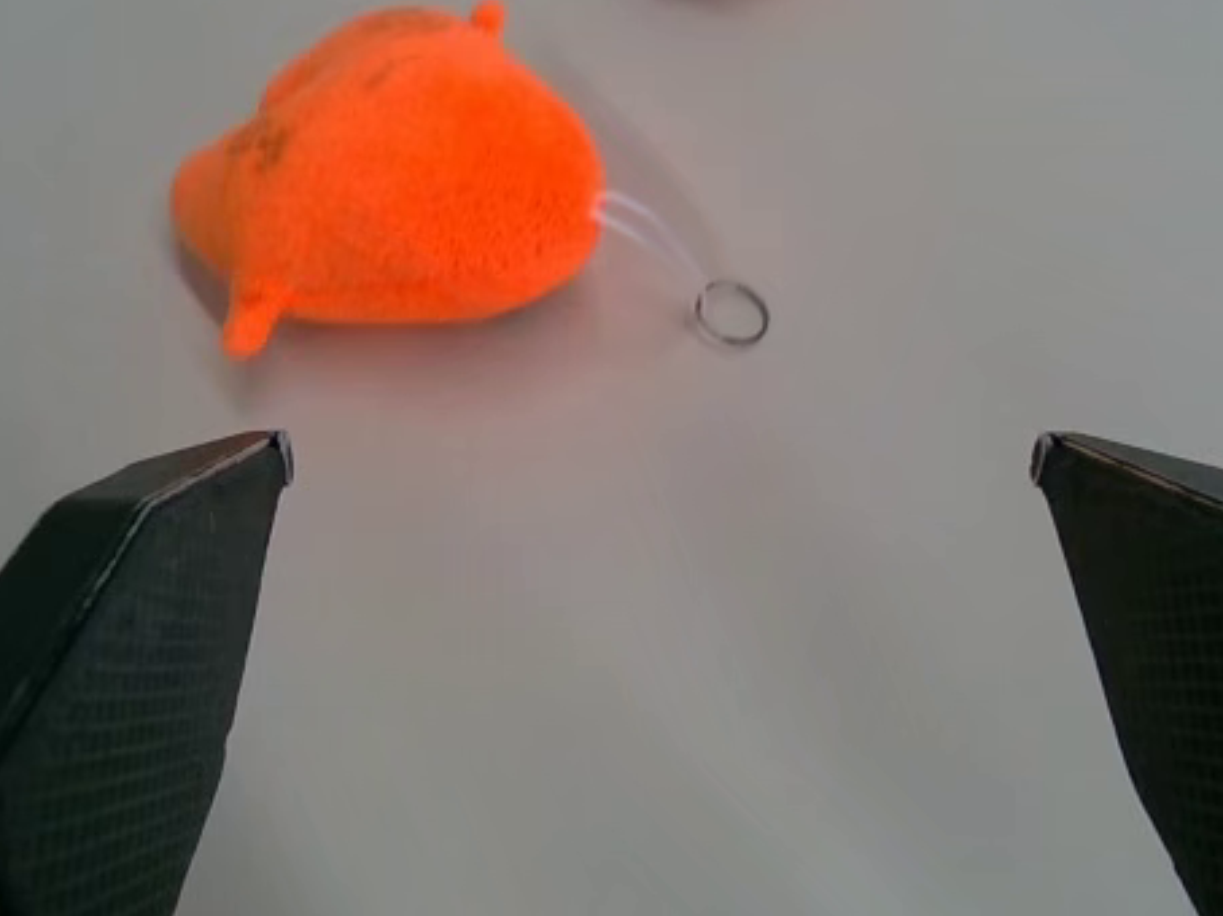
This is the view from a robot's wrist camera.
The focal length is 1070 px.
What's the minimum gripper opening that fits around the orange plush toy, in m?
Looks like 0.087 metres.
